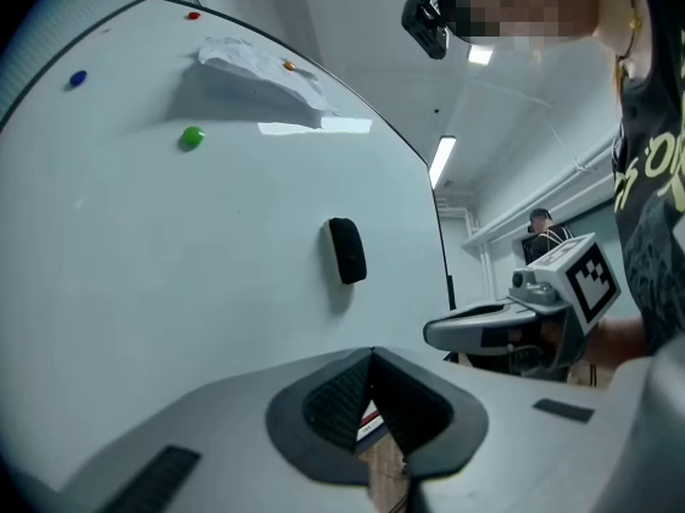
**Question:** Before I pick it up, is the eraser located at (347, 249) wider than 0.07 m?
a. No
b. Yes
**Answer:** a

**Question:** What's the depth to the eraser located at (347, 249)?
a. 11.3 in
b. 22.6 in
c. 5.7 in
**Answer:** a

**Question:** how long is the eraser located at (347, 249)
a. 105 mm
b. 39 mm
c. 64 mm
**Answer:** a

